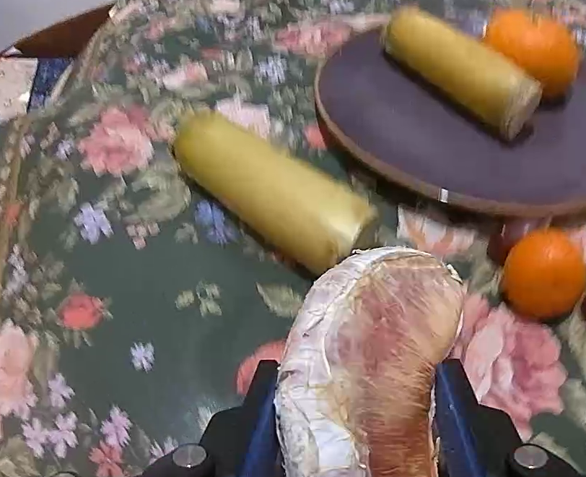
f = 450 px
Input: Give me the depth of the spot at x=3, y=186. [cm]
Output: Maybe 27.2 cm.
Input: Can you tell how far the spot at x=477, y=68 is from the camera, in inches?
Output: Approximately 8.4 in.
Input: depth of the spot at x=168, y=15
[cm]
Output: Roughly 47.1 cm.
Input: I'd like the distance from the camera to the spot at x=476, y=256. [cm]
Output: Roughly 18.0 cm from the viewpoint.
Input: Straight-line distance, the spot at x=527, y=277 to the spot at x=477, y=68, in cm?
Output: Roughly 12.8 cm in a straight line.
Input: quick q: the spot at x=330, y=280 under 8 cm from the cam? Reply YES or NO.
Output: NO
